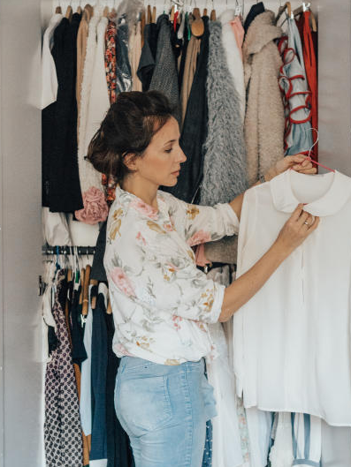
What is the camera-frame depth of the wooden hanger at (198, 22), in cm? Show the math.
Opposite edges: (196, 7), (198, 38)
Actual size across the line of sight ≈ 11.4 cm
Size in the image = √((198 − 196)² + (38 − 7)²) = 31 px
Focal length ≈ 500 px
Depth = focal length × actual size / size in the image = 500 × 11.4 / 31 = 183.9 cm
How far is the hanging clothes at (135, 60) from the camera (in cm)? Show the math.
Opposite edges: (136, 22), (136, 91)
Actual size across the line of sight ≈ 26.4 cm
Size in the image = 91 − 22 = 69 px
Depth = focal length × actual size / size in the image = 500 × 26.4 / 69 = 191.3 cm
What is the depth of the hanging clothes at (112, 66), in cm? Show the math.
Opposite edges: (109, 19), (112, 103)
Actual size across the line of sight ≈ 32.0 cm
Size in the image = √((112 − 109)² + (103 − 19)²) = 84 px
Depth = focal length × actual size / size in the image = 500 × 32.0 / 84 = 190.5 cm
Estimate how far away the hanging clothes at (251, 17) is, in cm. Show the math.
Opposite edges: (263, 3), (243, 27)
Actual size across the line of sight ≈ 11.9 cm
Size in the image = √((263 − 243)² + (27 − 3)²) = 31 px
Depth = focal length × actual size / size in the image = 500 × 11.9 / 31 = 191.9 cm
